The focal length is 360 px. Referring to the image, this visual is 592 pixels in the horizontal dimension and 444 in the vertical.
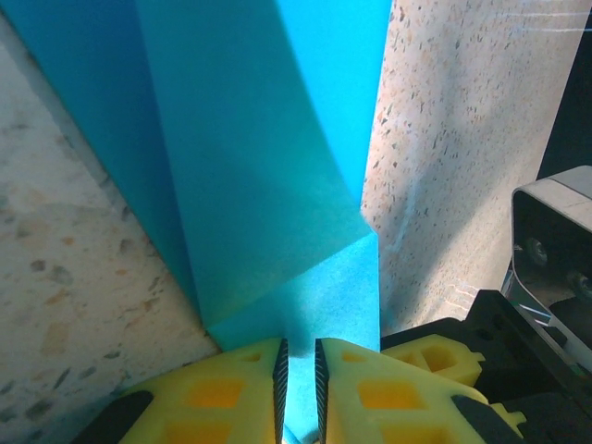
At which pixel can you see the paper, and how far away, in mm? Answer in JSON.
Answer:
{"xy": [278, 185], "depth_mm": 75}

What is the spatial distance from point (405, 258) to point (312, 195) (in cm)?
9.2

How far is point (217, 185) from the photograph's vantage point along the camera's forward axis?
64 mm

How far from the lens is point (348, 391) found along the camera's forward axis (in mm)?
64

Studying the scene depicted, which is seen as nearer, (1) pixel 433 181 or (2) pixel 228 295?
(2) pixel 228 295

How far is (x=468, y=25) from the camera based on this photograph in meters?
0.14

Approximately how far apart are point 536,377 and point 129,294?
134 mm

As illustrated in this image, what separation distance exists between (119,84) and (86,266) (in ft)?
0.09

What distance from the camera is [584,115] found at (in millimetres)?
475

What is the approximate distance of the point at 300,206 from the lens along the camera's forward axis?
81 millimetres

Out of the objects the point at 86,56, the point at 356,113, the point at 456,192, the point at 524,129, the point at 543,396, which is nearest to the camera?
the point at 86,56

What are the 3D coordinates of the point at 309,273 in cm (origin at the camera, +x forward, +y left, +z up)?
(8.8, -0.3, -1.3)

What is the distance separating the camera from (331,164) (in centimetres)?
8.7

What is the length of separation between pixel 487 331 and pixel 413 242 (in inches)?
1.81

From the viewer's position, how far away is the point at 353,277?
99 millimetres

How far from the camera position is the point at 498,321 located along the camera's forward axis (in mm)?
144

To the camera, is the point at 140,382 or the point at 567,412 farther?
the point at 567,412

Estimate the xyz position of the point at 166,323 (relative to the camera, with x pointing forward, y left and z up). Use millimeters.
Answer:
(67, 24, -19)
